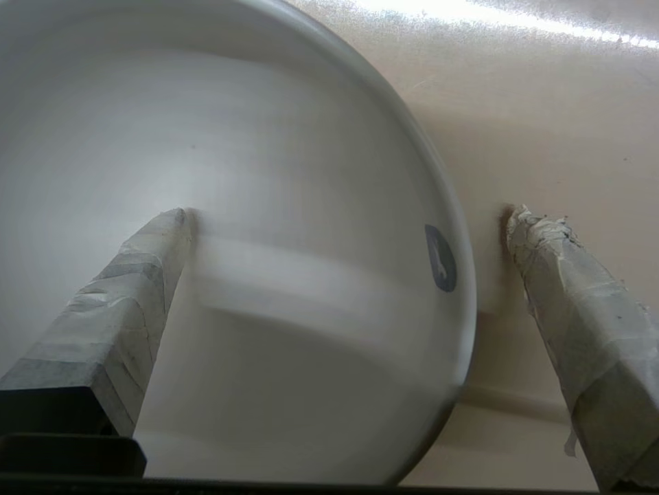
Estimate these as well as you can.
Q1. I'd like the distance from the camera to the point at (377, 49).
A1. 12.0 cm

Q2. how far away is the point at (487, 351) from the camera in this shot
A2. 14.8 cm

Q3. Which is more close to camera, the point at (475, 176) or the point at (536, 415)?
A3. the point at (475, 176)

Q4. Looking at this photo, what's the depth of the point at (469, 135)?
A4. 12.7 cm

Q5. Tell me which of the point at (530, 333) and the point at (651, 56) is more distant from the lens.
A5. the point at (530, 333)

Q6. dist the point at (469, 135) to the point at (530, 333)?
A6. 6.8 cm

